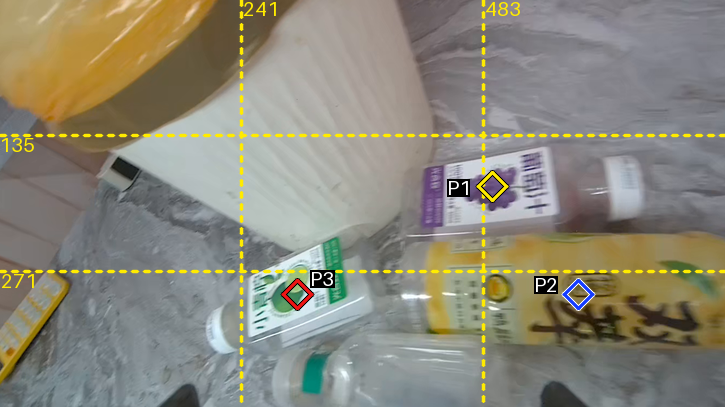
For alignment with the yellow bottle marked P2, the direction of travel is right.
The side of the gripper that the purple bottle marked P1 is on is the right.
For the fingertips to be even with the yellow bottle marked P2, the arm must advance 3 inches.
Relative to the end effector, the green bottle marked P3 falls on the left.
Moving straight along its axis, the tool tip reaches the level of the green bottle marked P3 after 7 inches.
